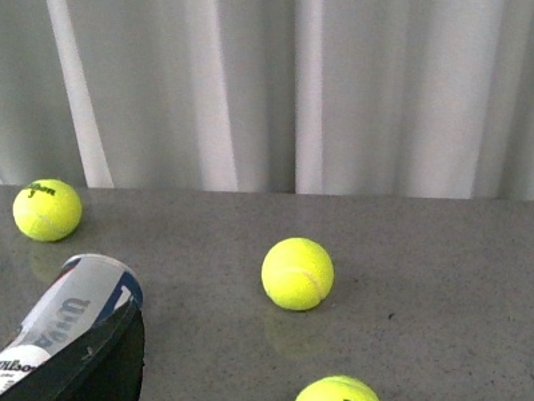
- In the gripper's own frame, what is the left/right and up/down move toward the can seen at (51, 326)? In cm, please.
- Left 19.1 centimetres, down 19.0 centimetres.
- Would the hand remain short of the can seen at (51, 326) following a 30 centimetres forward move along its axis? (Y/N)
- N.
